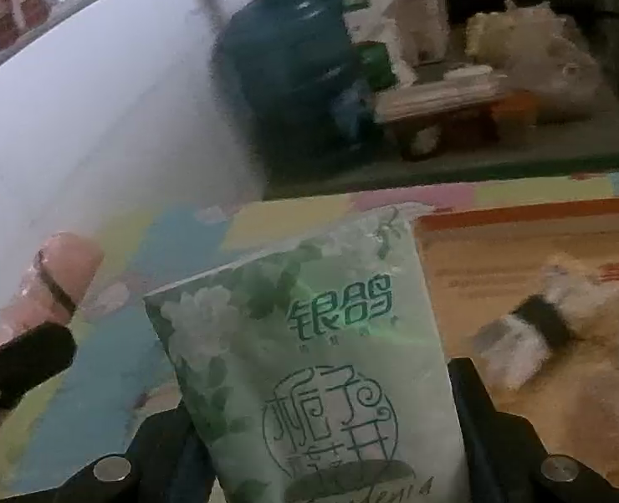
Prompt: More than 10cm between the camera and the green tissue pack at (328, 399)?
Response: no

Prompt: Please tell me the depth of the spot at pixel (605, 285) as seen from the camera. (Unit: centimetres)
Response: The camera is 28.6cm from the spot at pixel (605, 285).

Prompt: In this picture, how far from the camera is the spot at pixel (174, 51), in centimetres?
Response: Somewhere near 87.4cm.

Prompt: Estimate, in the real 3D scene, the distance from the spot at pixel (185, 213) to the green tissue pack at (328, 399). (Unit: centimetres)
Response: Estimated: 53.9cm.

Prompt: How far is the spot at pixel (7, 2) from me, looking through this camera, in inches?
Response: Close to 20.8in.

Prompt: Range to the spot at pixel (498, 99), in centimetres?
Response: Close to 91.2cm.

